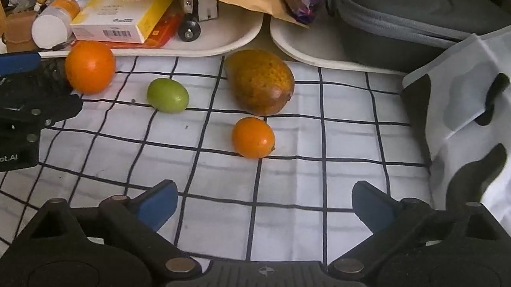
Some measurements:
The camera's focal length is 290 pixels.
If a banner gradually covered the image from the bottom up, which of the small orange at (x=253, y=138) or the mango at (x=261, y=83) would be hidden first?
the small orange

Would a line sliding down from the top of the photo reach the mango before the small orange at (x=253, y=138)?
yes

